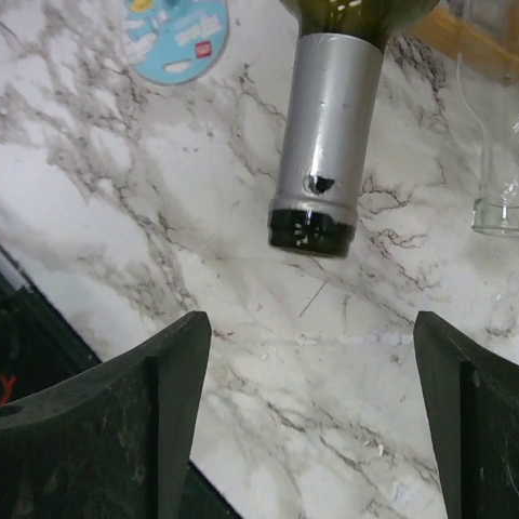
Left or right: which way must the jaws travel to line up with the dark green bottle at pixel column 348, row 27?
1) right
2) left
1
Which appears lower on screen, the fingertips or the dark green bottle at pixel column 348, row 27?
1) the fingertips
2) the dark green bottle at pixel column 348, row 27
1
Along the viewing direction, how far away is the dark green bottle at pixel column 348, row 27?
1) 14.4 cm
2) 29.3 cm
1
